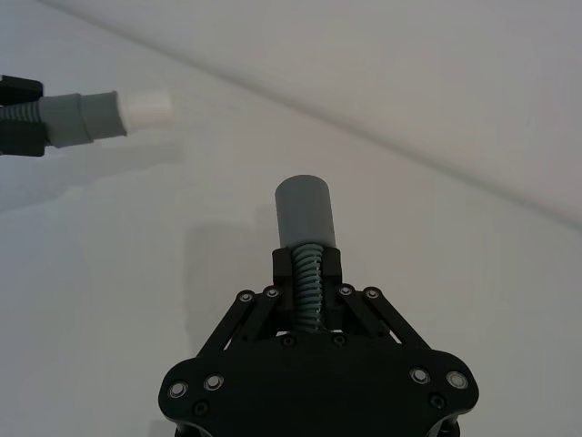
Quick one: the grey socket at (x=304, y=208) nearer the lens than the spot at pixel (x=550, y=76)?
yes
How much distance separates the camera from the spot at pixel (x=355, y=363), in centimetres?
10.6
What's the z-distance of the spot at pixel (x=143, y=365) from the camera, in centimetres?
18.5
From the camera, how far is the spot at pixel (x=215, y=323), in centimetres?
20.2
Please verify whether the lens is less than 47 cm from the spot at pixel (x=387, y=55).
yes
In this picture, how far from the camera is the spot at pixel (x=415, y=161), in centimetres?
30.7
